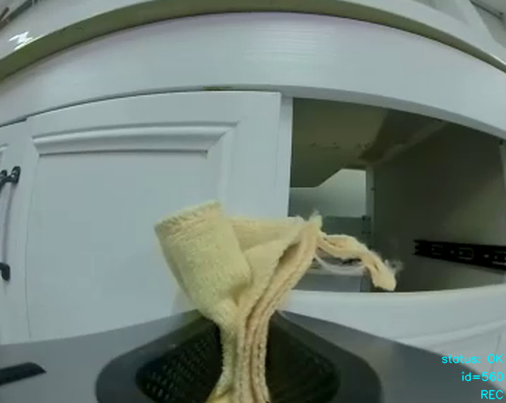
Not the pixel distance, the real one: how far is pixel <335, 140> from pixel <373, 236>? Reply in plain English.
I get 416 mm.
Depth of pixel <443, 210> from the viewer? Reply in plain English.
About 299 mm from the camera.
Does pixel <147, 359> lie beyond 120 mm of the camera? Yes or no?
No
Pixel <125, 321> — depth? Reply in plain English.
About 139 mm.
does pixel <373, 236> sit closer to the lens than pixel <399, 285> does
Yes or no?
No
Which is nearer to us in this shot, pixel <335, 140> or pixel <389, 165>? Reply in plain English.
The nearer one is pixel <335, 140>.
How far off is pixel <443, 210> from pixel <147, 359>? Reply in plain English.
Roughly 443 mm in a straight line.
